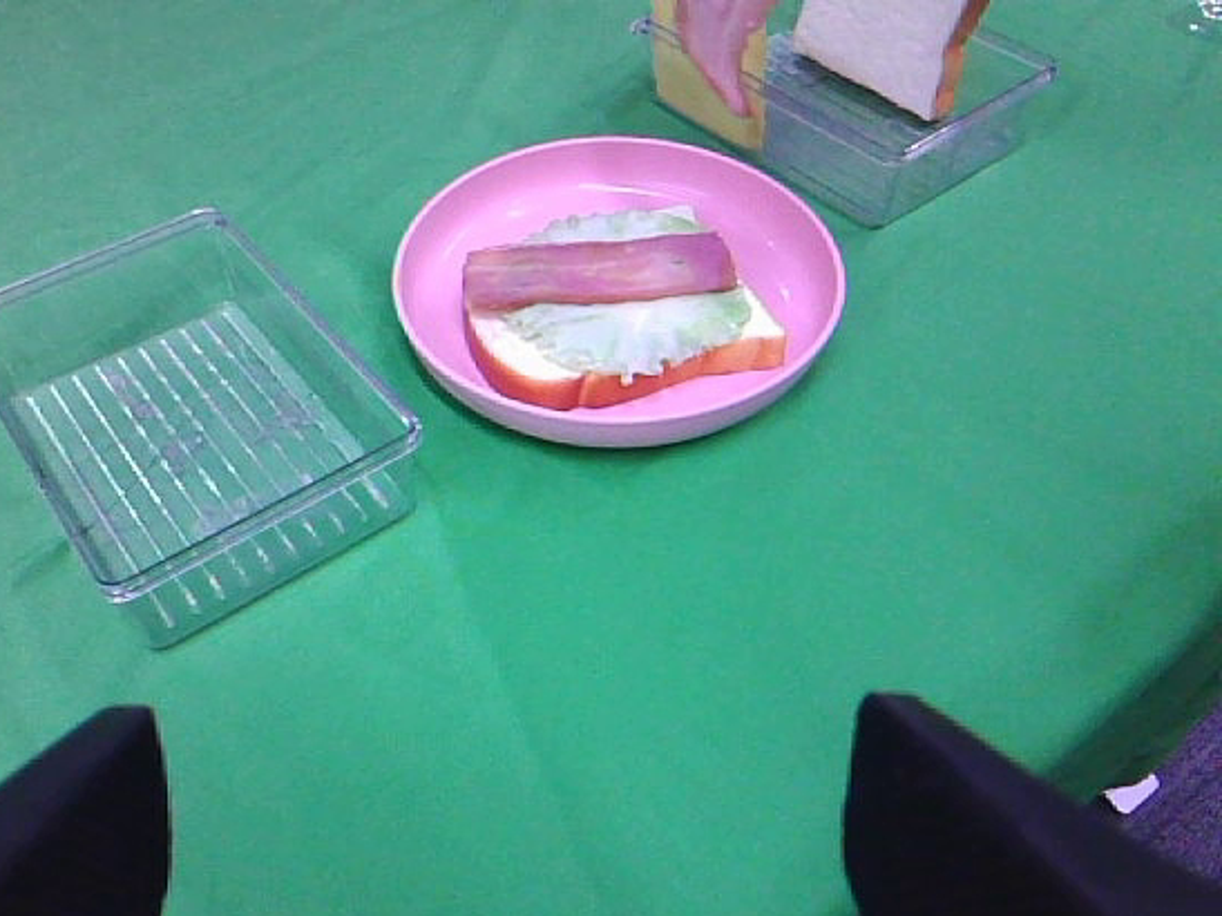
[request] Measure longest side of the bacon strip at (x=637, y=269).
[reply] Maybe 126 millimetres.
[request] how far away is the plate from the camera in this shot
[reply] Looks like 579 millimetres.
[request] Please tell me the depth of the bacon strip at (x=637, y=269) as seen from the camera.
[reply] It's 513 millimetres away.
